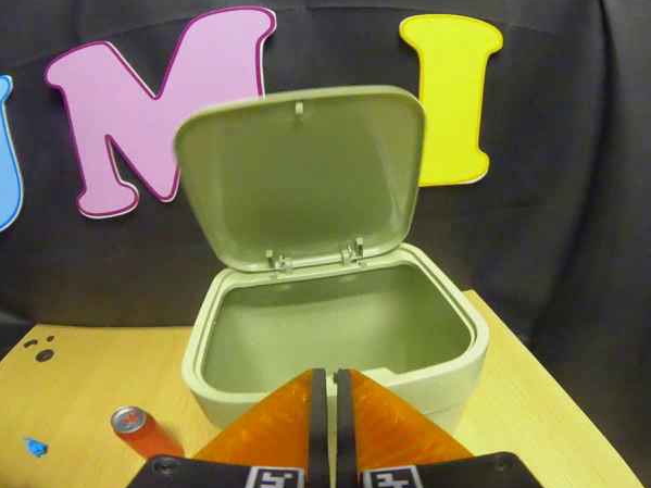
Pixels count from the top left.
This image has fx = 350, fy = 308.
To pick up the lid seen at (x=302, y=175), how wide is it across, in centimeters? About 20.2 centimeters across.
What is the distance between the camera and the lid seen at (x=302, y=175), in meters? It's about 0.283 meters away.
